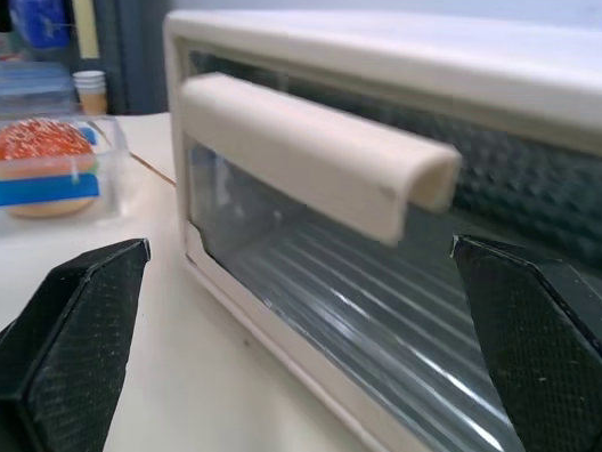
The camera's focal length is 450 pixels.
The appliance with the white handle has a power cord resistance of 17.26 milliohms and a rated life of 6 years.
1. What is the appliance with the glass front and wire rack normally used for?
Heating or toasting food
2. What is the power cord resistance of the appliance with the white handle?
Its power cord resistance is 17.26 milliohms.
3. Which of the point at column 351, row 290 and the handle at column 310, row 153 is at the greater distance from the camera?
the point at column 351, row 290
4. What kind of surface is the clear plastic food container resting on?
A plain white tabletop
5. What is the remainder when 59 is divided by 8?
The remainder is 3.
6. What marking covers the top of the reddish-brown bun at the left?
Small pale specks
